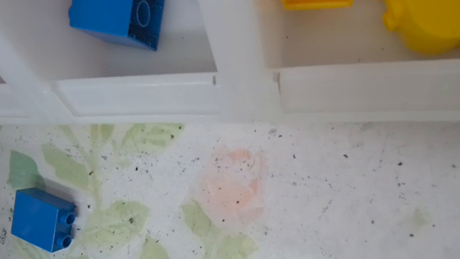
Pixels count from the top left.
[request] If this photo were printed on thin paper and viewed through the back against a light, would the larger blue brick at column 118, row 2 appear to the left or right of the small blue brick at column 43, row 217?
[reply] Left.
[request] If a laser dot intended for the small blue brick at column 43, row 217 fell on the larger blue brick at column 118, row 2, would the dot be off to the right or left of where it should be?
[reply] Right.
